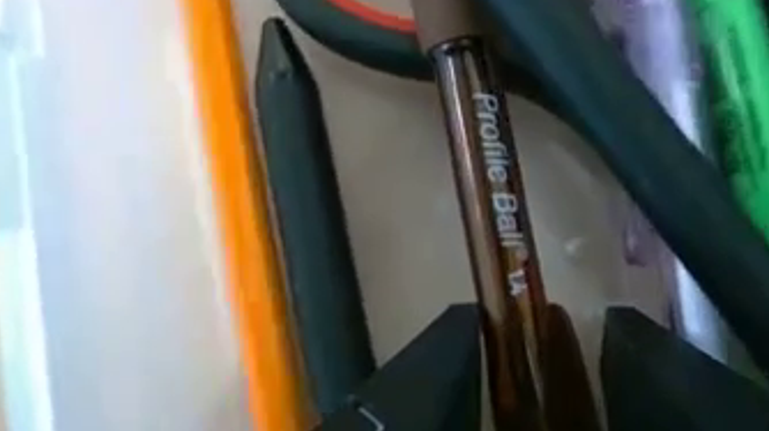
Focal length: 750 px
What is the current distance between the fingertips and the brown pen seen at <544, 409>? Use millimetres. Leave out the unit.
11
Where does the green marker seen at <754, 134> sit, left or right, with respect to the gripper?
right
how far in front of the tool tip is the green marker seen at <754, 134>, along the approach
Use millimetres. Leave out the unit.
9
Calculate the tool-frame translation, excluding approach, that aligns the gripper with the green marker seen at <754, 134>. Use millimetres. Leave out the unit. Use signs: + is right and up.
30, 28
